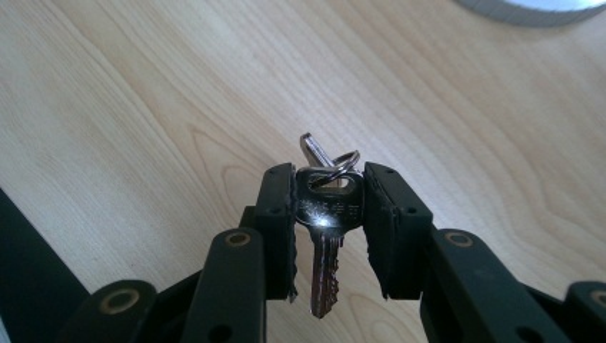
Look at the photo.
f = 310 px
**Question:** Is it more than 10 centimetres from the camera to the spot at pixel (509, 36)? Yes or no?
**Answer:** yes

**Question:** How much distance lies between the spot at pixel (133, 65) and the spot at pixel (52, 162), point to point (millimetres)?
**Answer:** Roughly 71 millimetres in a straight line.

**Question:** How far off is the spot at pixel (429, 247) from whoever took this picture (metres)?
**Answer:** Estimated at 0.072 metres.

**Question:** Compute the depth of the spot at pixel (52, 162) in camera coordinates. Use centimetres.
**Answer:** Maybe 17.3 centimetres.

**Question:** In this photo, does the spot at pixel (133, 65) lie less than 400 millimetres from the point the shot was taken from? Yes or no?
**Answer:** yes

